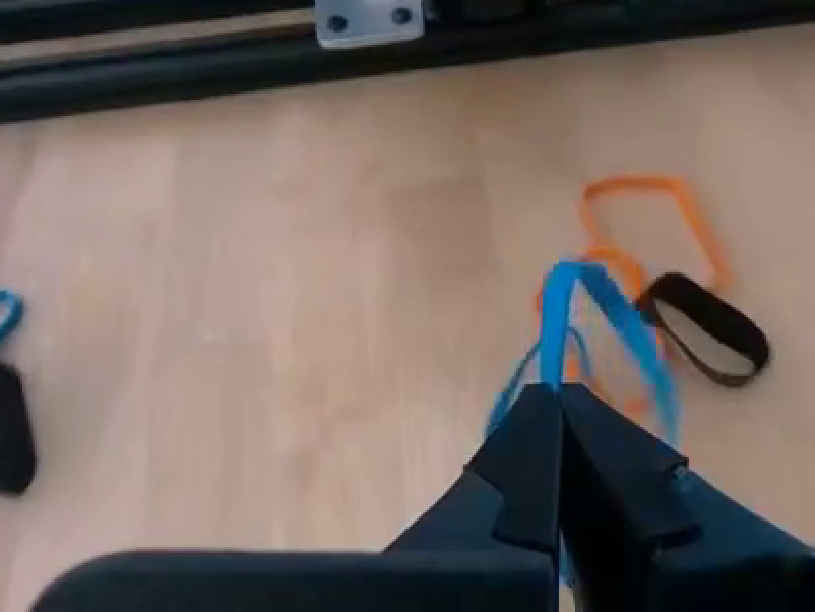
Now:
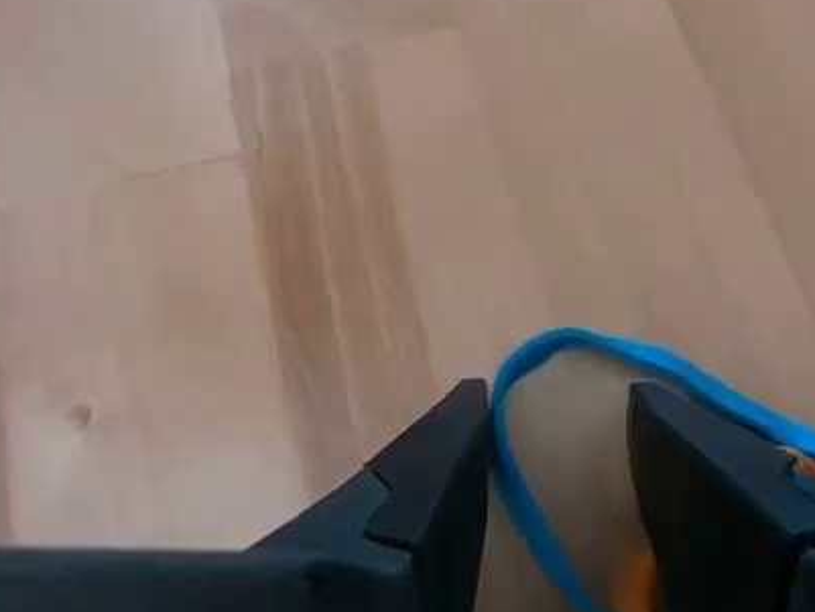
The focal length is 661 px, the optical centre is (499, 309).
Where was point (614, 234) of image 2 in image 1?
out of view
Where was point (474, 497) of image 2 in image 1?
on the gripper
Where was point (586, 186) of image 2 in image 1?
out of view
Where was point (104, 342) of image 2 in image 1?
out of view
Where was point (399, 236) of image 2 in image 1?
out of view
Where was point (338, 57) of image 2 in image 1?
out of view
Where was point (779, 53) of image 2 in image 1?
out of view
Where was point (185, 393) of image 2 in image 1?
out of view
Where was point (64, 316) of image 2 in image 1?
out of view
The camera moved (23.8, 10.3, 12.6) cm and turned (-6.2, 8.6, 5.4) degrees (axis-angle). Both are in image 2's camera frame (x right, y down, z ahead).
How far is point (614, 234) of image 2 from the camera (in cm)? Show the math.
Match in image 1: out of view, so can't triangulate
Depth by eye ~ 12.2 cm
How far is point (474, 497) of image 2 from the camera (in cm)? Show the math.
Match in image 1: it moves with the camera, so can't triangulate
Depth by eye ~ 8.4 cm
